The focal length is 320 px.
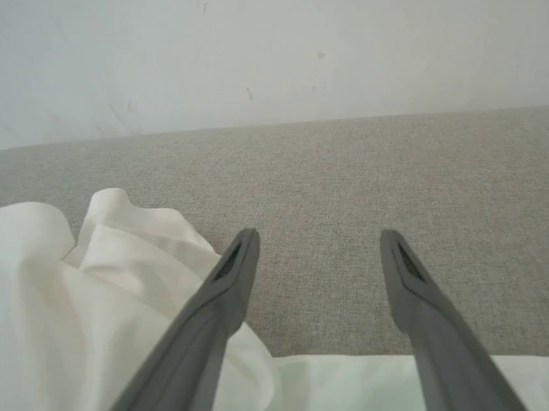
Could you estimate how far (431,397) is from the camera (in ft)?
0.206

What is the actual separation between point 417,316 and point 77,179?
37.6 cm

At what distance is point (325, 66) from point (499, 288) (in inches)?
15.39

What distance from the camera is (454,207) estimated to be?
0.210m

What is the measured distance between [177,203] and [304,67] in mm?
302

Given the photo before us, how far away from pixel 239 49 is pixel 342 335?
439 millimetres

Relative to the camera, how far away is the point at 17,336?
11.5 cm

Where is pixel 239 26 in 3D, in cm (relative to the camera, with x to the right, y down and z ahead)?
(-4.9, -25.1, 44.9)

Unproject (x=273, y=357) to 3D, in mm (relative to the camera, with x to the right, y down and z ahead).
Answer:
(0, 76, 162)

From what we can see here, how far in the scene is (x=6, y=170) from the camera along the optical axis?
43.9 centimetres

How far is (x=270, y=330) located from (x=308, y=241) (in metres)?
0.064

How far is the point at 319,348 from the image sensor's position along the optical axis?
159mm

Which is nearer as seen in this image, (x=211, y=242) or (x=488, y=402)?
(x=488, y=402)

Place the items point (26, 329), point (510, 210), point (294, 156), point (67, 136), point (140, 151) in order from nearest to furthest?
point (26, 329)
point (510, 210)
point (294, 156)
point (140, 151)
point (67, 136)

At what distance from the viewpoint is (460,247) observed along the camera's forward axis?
0.601ft

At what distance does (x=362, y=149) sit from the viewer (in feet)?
0.971

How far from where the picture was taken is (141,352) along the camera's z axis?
0.118m

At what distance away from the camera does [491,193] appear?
0.700ft

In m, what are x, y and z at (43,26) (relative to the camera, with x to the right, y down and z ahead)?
(-0.358, -0.279, 0.527)

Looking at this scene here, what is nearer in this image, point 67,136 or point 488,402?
point 488,402

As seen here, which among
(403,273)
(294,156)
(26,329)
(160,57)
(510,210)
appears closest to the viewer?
(403,273)
